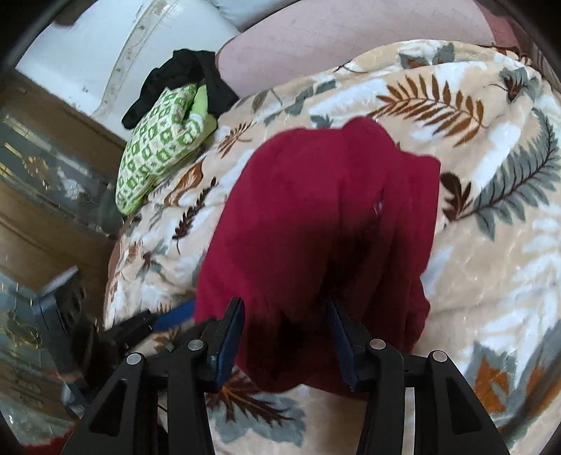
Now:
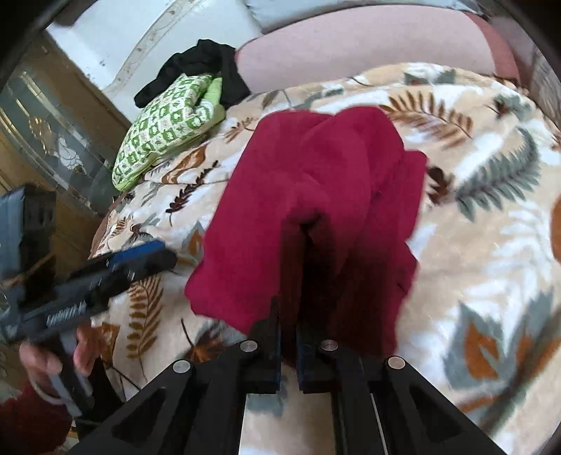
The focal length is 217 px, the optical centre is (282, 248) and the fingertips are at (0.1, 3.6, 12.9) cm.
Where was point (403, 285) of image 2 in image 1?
[415, 330]
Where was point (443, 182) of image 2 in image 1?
[460, 193]
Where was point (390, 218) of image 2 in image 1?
[400, 249]
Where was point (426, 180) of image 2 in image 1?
[441, 192]
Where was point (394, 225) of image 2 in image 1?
[405, 258]
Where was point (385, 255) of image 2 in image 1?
[397, 294]
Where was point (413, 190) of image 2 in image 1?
[425, 208]
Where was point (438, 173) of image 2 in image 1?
[453, 181]
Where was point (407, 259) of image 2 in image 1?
[418, 304]
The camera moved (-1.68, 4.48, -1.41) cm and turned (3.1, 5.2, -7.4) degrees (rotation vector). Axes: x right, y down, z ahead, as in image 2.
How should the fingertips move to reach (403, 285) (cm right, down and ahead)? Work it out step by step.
Same point in image 1: (415, 330)
Lens distortion: too large to triangulate
Depth ≈ 13.8 cm
Right of the camera ≈ 8.8 cm
Down from the camera ≈ 2.7 cm
Offset = (right, down, depth) - fingertips = (8.8, 2.7, 13.8) - (0.1, 3.6, 12.9) = (8.7, -0.9, 0.9) cm
Between the fingers? no
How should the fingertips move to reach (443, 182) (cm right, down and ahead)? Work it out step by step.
Same point in image 1: (460, 193)
Lens distortion: too large to triangulate
Depth ≈ 16.0 cm
Right of the camera ≈ 15.6 cm
Down from the camera ≈ -6.4 cm
Offset = (right, down, depth) - fingertips = (15.6, -6.4, 16.0) - (0.1, 3.6, 12.9) = (15.5, -10.0, 3.1) cm
Between the fingers? no
